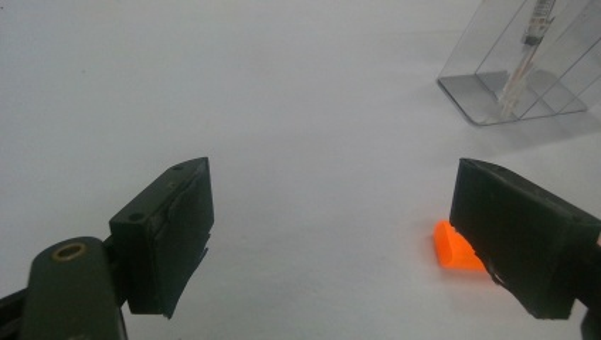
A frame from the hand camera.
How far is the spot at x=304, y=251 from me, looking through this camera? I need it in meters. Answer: 0.157 meters.
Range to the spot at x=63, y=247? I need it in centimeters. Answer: About 6.4 centimeters from the camera.
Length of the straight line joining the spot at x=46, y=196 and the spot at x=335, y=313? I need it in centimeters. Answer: Somewhere around 15.6 centimeters.
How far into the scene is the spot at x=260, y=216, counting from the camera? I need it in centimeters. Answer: Its depth is about 16.6 centimeters.
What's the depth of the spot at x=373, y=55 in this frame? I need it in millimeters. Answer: About 270 millimeters.
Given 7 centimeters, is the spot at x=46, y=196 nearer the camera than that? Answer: no
